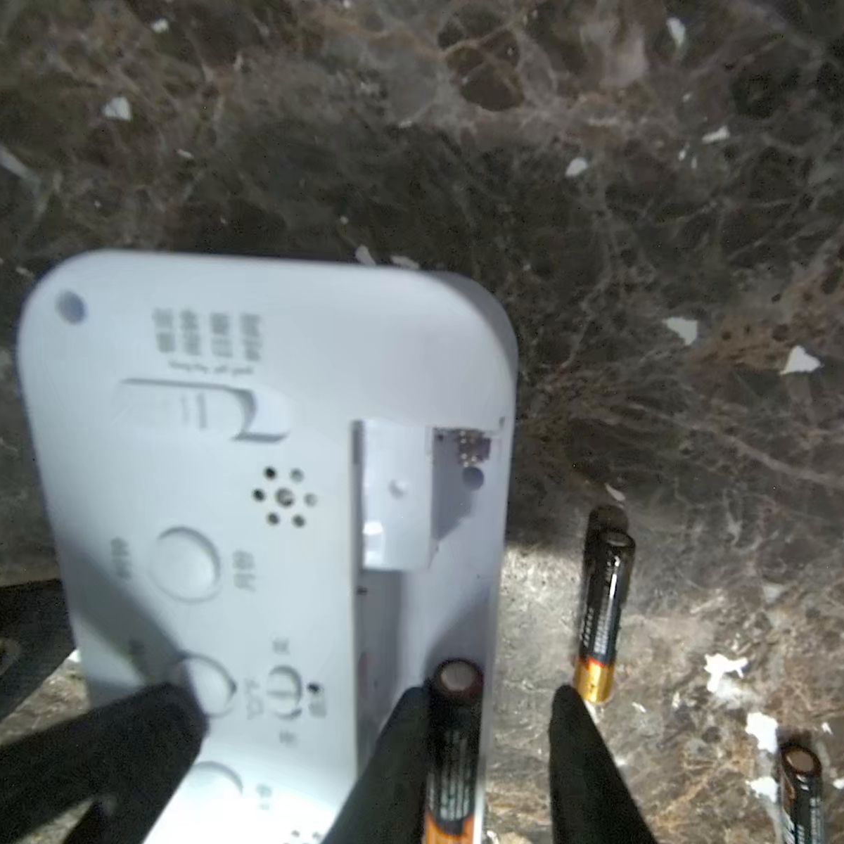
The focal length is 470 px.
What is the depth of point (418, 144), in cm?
10.2
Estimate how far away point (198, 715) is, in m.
0.085
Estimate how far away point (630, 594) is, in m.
0.128
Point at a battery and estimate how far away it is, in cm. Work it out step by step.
Location: (608, 555)
Endpoints: (595, 703), (611, 530)
Size in pixels = √((611 - 595)² + (703 - 530)²) = 174 px
True size ≈ 4.5 cm
Depth = focal length × true size / size in pixels = 470 × 4.5 / 174 = 12.2 cm
